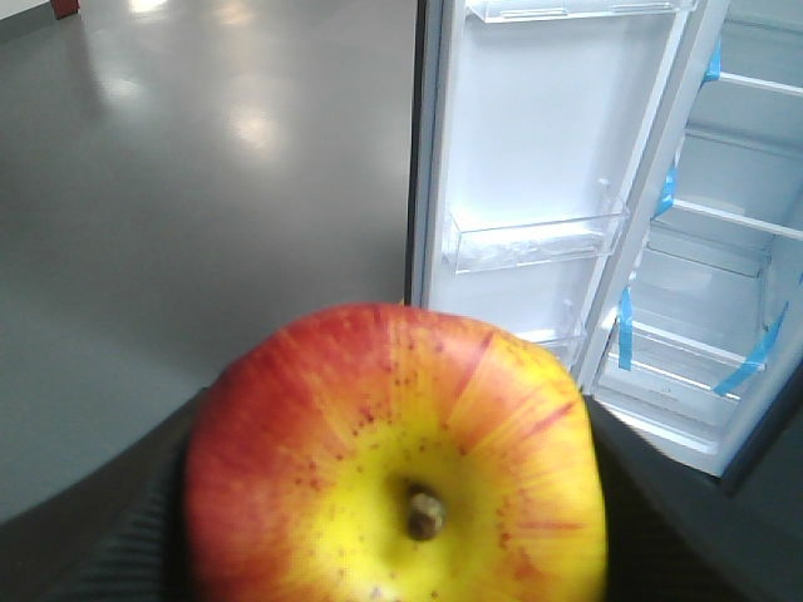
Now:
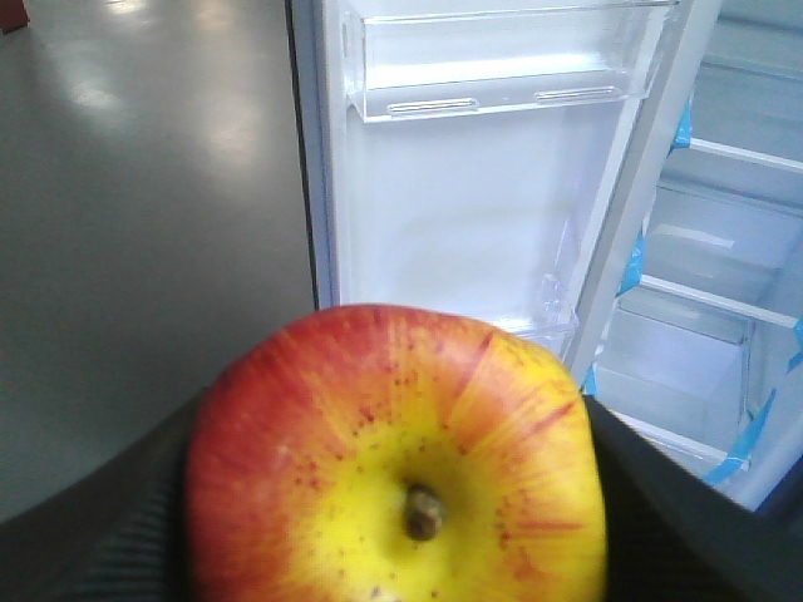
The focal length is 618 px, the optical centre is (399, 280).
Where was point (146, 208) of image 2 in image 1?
[201, 174]
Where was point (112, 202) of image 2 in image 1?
[170, 169]
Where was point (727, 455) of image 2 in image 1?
[745, 360]
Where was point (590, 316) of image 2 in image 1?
[636, 217]
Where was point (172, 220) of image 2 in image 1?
[226, 184]
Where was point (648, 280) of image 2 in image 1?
[679, 204]
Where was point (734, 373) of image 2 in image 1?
[751, 299]
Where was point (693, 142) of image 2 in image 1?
[721, 75]
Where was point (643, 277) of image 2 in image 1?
[675, 201]
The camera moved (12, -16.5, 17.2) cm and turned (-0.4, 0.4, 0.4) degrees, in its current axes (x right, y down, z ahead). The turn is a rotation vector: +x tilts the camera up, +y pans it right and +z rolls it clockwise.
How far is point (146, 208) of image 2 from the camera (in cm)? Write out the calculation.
Same point in image 1: (201, 174)
Lens distortion: small
With the camera's turn undone = (201, 174) rotated by (0.4, -0.4, -0.4) degrees = (195, 171)
Shift in x = 195 - 146 = 49 px
Pixels from centre = 195 - 399 = -204 px
Depth = (focal length * move right - pixels from centre * move ahead) / shift = (618 * 12 - (-204) * 17.2) / 49 = (7416 - (-3508.8)) / 49 = 10924.8 / 49 = 223.0 cm
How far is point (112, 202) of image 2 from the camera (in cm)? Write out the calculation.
Same point in image 1: (170, 169)
Lens distortion: small
With the camera's turn undone = (170, 169) rotated by (0.4, -0.4, -0.4) degrees = (164, 166)
Shift in x = 164 - 112 = 52 px
Pixels from centre = 164 - 399 = -235 px
Depth = (focal length * move right - pixels from centre * move ahead) / shift = (618 * 12 - (-235) * 17.2) / 52 = (7416 - (-4042)) / 52 = 11458 / 52 = 220.3 cm
